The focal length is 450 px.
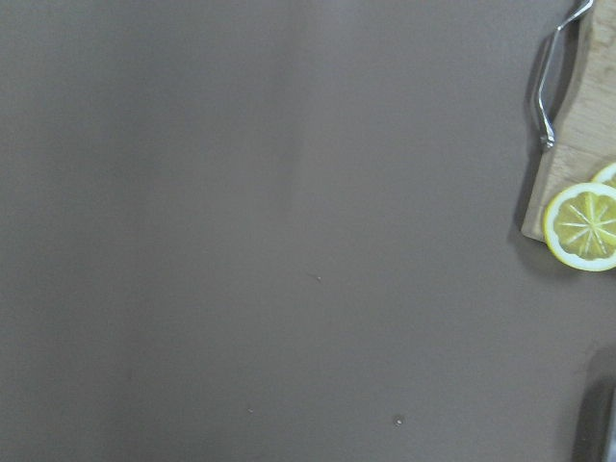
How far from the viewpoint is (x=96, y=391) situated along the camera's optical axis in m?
0.303

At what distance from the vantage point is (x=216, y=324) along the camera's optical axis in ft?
1.009

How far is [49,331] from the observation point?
11.99 inches

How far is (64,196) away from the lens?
310mm

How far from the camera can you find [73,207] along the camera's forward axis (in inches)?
12.18

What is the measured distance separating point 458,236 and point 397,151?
7.4 cm

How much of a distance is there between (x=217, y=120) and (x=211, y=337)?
0.151 metres

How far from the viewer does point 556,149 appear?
0.304m

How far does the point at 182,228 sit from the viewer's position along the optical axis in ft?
1.018

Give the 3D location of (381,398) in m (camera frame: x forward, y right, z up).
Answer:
(0.308, 0.050, -0.114)

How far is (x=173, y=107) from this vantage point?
0.315 m

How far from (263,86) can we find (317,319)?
0.551ft

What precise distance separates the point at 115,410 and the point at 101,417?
1.1 centimetres

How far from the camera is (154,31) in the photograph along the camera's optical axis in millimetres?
317

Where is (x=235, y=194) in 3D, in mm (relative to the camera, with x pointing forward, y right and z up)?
(313, -51, 27)

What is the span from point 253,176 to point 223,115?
48 millimetres

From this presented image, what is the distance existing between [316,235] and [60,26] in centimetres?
23.4

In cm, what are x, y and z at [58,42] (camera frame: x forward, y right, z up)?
(31.5, -17.7, 13.5)
